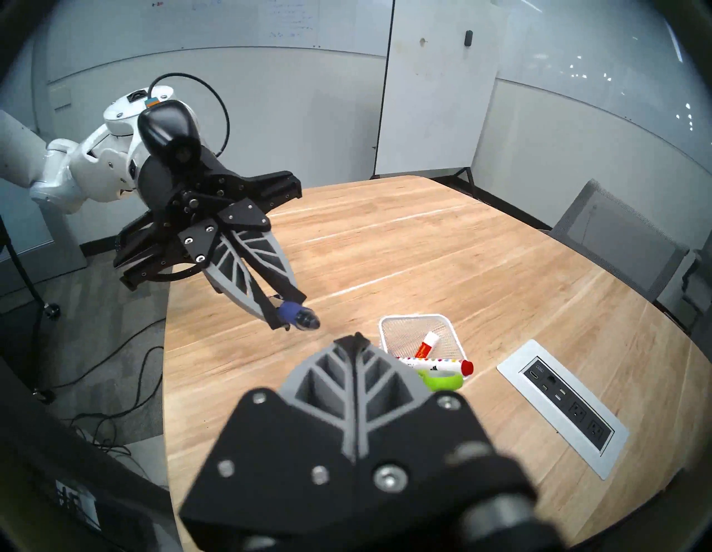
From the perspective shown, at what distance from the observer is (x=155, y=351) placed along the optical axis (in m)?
1.170

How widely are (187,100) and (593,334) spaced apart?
2.155m

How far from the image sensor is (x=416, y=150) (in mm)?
2286

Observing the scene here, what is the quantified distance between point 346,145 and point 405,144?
482 millimetres

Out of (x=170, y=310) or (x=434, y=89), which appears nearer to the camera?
(x=170, y=310)

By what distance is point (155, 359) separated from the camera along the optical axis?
3.717ft

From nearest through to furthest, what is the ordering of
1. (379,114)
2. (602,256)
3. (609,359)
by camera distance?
1. (609,359)
2. (602,256)
3. (379,114)

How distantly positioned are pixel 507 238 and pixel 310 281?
597mm

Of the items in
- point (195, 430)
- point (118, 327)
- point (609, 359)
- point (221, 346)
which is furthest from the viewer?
point (118, 327)

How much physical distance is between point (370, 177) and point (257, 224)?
8.043 feet

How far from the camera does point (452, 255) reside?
671 mm

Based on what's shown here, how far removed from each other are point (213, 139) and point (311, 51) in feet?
2.898

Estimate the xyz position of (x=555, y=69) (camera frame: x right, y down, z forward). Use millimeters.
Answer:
(1666, -1634, 1784)

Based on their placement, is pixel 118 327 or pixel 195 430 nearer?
pixel 195 430

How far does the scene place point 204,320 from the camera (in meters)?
0.450

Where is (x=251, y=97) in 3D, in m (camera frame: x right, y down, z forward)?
(-0.665, -1.123, 1.653)

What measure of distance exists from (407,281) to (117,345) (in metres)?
1.451

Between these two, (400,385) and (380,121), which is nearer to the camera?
(400,385)

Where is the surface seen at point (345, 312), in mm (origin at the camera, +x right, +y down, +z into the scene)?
(-13, 79, 496)

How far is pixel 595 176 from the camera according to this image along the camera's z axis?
1816 mm

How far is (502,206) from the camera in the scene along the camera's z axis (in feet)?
8.565

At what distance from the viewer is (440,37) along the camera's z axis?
68.01 inches

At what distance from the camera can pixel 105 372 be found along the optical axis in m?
1.043
